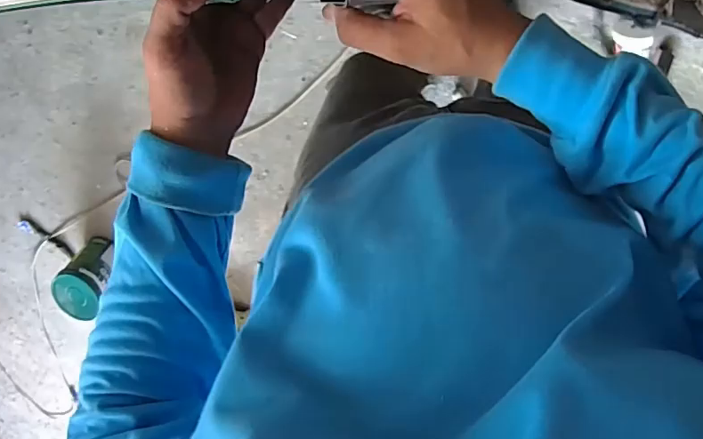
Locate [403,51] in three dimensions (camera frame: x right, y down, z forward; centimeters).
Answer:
(2.8, -9.5, 29.7)

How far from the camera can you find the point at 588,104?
281 millimetres

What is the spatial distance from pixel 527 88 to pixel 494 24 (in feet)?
0.135

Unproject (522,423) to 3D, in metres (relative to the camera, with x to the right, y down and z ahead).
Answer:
(0.060, 0.071, 0.176)

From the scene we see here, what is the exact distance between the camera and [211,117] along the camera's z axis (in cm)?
32.2

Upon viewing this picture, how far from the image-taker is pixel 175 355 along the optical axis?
12.60 inches

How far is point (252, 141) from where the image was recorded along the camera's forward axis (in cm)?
134.2

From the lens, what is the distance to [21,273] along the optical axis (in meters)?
1.668

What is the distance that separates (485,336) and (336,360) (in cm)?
6.6

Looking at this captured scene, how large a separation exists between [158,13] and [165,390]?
0.719ft

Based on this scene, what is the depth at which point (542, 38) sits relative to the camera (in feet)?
0.960

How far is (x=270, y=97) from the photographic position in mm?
1284

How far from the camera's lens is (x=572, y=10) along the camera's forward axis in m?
1.074

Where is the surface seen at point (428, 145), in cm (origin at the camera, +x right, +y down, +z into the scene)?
(4.5, -4.5, 32.3)

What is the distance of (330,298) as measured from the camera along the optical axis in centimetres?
26.4
